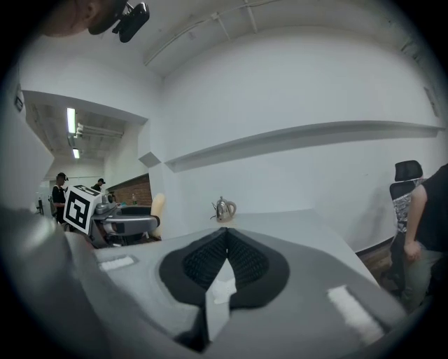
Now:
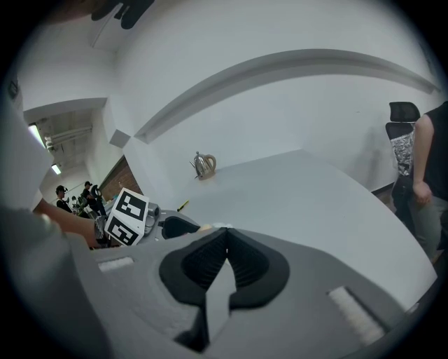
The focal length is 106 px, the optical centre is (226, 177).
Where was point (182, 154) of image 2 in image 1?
[205, 192]
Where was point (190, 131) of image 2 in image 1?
[217, 175]
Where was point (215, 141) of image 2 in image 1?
[239, 189]
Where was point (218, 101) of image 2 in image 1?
[248, 156]
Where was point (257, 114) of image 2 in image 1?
[279, 174]
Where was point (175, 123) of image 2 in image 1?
[205, 164]
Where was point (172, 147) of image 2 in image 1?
[197, 183]
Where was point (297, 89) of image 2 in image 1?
[316, 155]
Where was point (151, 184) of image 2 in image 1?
[168, 210]
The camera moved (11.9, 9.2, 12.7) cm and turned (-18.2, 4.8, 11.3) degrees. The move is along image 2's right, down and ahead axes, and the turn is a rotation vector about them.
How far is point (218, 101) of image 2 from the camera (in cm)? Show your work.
Match in image 1: (248, 156)
Lens distortion: too large to triangulate
Depth by eye ≈ 75.4 cm
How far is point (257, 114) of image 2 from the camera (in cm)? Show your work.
Match in image 1: (279, 174)
Lens distortion: too large to triangulate
Depth by eye ≈ 73.0 cm
